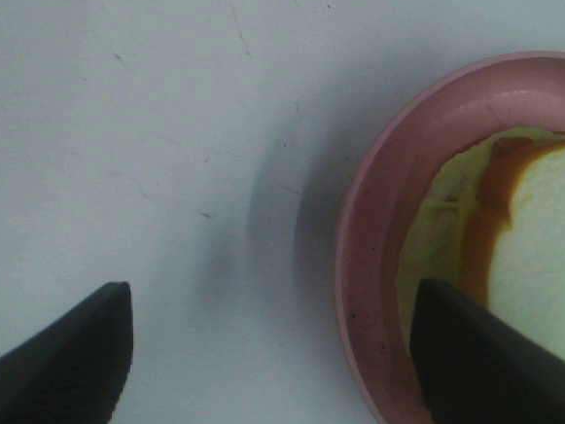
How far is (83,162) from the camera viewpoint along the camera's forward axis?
0.220 m

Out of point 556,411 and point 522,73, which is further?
point 522,73

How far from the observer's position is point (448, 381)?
10.5 centimetres

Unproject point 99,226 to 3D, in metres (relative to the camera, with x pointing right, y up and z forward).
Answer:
(-0.084, -0.006, 0.222)

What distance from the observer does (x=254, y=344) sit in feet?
0.774

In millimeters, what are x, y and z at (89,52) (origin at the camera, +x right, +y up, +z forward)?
(-88, 73, 220)

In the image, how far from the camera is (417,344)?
0.121 metres

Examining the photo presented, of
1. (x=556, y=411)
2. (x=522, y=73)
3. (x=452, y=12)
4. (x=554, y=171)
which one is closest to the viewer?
(x=556, y=411)

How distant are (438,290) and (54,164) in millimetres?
178

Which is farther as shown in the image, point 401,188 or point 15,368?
point 401,188

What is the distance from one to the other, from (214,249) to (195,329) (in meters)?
0.038

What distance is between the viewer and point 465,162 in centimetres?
22.8

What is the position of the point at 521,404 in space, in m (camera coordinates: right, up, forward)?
(0.037, -0.029, 0.078)

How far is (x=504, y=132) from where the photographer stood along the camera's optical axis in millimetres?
228

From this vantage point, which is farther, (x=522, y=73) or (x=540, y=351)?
(x=522, y=73)

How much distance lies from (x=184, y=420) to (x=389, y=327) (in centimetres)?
10.6

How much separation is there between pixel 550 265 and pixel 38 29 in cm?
24.7

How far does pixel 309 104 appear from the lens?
9.46 inches

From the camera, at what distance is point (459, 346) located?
9.9cm

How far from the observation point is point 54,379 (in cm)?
8.0

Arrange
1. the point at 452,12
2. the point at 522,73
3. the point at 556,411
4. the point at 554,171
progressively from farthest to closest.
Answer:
the point at 452,12 → the point at 522,73 → the point at 554,171 → the point at 556,411

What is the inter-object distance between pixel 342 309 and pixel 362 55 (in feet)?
0.415

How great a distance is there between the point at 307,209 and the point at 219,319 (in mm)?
68
